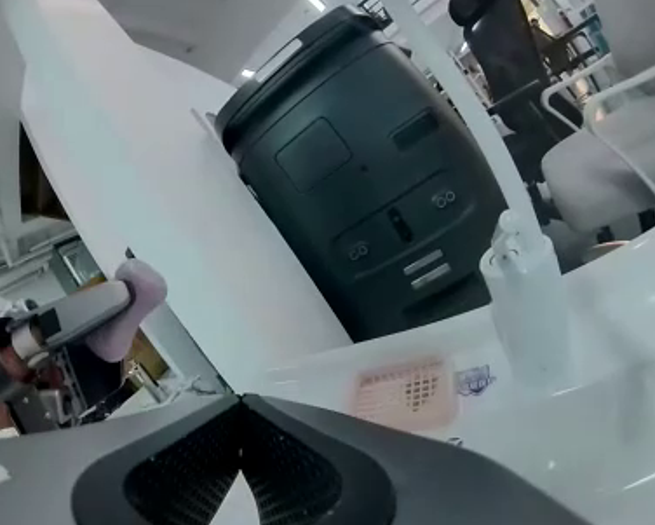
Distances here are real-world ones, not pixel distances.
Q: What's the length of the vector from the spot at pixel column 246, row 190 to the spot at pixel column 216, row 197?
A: 10 cm
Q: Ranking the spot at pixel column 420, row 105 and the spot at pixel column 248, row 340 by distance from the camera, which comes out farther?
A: The spot at pixel column 420, row 105
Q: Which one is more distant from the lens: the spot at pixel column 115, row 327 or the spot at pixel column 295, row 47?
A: The spot at pixel column 295, row 47
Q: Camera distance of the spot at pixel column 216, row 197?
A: 52 cm
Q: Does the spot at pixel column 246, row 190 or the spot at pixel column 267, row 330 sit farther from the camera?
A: The spot at pixel column 246, row 190
